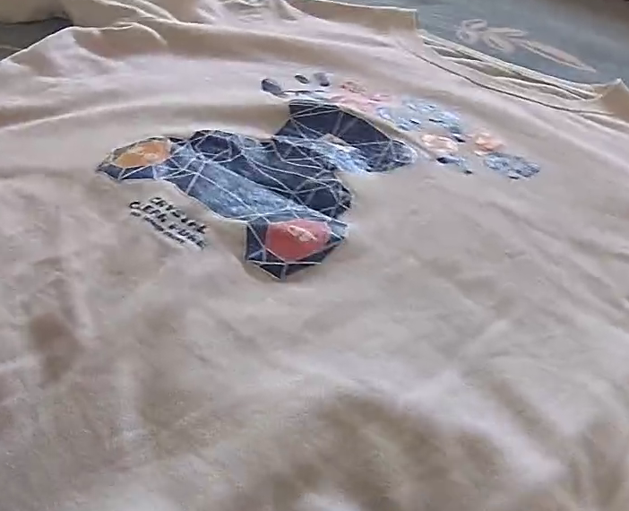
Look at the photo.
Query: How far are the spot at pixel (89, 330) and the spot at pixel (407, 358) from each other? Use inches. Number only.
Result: 3.7
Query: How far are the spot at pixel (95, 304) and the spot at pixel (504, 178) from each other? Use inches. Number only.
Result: 7.2
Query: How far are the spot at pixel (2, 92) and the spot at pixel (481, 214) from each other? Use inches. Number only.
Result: 9.4
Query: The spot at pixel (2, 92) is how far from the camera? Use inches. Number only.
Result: 12.2
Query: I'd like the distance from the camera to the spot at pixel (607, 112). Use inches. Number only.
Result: 14.9
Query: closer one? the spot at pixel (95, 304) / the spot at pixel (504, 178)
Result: spot at pixel (95, 304)
